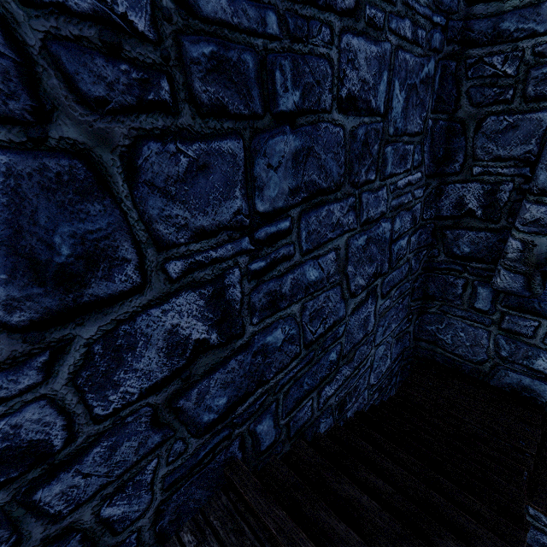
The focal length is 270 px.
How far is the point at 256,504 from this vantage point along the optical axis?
197cm

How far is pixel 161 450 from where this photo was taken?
6.18ft

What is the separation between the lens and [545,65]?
3152 mm

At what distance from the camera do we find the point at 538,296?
394cm

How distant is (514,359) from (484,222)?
91.6 inches

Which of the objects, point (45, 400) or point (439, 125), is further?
point (439, 125)

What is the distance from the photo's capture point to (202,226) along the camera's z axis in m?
1.68

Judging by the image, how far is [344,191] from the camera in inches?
104

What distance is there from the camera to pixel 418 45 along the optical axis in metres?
2.96

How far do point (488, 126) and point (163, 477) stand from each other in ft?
17.5

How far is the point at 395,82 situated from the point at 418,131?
90 cm

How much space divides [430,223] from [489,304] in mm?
1630

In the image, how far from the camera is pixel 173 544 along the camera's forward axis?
1.84 meters

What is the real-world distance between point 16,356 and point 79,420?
0.49 metres

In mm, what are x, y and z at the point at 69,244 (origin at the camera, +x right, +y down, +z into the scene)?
(-923, -134, 1238)

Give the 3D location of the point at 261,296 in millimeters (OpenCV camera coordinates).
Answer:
(-93, 183, 2205)

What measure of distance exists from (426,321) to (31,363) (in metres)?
5.70

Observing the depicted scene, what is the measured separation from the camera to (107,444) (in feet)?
5.24

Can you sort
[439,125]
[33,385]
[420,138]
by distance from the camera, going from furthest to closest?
[439,125]
[420,138]
[33,385]

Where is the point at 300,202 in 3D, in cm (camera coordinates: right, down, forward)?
(22, -59, 225)

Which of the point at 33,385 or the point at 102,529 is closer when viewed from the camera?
the point at 33,385

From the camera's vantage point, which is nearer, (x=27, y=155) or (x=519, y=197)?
(x=27, y=155)

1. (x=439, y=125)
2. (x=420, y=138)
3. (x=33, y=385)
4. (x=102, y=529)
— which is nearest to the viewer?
(x=33, y=385)
